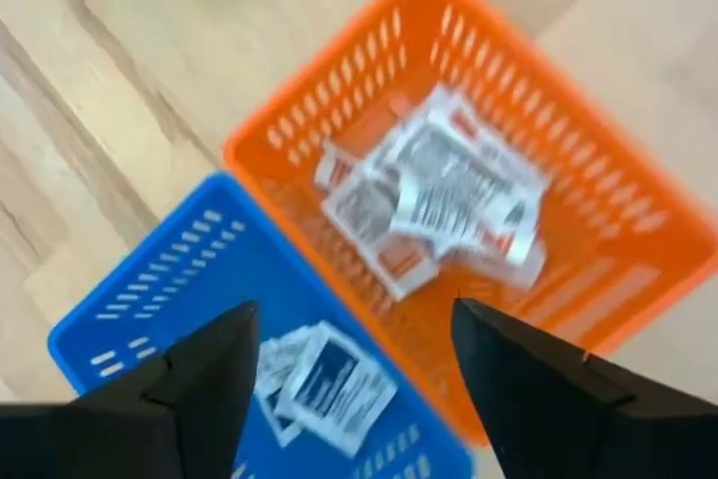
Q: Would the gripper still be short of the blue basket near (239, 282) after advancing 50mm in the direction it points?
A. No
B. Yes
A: B.
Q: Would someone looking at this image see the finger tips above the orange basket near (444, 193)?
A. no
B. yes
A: A.
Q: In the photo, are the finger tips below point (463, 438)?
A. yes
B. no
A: B.
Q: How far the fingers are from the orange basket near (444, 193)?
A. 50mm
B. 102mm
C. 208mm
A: B.
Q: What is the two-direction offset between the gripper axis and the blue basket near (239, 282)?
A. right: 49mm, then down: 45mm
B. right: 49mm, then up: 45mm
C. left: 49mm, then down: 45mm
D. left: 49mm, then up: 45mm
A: C.
